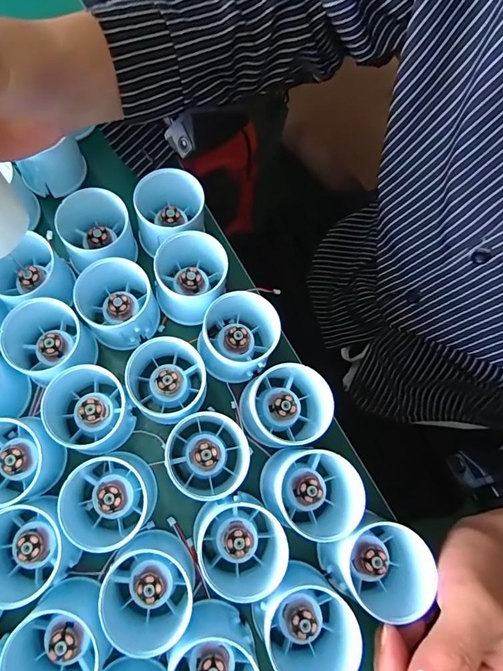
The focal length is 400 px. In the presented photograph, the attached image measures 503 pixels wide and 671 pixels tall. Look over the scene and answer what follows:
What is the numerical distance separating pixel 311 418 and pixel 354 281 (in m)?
0.262

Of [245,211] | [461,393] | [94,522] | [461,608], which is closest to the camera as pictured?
[461,608]

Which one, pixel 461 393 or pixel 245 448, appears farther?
pixel 461 393

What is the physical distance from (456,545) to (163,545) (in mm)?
177

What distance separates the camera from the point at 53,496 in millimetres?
262

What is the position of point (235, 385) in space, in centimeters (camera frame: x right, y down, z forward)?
(-1.5, 3.8, 30.7)

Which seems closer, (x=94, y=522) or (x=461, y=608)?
(x=461, y=608)

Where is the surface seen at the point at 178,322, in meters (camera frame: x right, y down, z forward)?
(-0.060, -0.010, 0.311)

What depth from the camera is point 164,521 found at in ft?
0.898

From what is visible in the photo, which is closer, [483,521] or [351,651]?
[351,651]

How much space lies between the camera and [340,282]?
517mm

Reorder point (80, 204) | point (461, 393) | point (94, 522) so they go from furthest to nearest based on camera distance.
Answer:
point (461, 393) → point (80, 204) → point (94, 522)

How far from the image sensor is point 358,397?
0.501 metres

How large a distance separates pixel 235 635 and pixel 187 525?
0.221 ft

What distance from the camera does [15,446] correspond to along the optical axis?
0.246 metres

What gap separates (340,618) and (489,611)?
0.089 m

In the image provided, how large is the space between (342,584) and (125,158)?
353 millimetres

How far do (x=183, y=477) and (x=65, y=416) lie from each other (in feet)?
0.308

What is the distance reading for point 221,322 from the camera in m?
0.314

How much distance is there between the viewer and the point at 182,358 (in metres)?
0.301

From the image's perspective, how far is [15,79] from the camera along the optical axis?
173 millimetres

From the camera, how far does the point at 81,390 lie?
28.5 centimetres

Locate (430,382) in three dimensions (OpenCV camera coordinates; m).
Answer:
(0.199, 0.055, 0.490)
